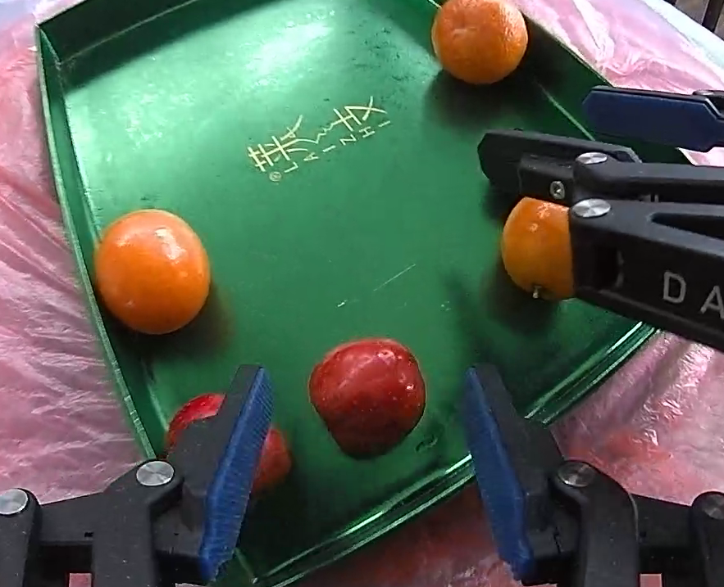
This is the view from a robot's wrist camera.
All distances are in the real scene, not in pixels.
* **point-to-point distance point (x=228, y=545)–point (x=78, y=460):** 4 inches.
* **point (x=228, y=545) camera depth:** 3 inches.
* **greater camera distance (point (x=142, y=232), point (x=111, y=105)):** Point (x=111, y=105).
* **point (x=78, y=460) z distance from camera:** 6 inches.
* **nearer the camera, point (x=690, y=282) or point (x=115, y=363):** Point (x=690, y=282).
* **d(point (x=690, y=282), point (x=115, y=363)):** 6 inches.
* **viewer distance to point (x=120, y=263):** 6 inches.
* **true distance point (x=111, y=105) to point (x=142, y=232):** 5 inches.
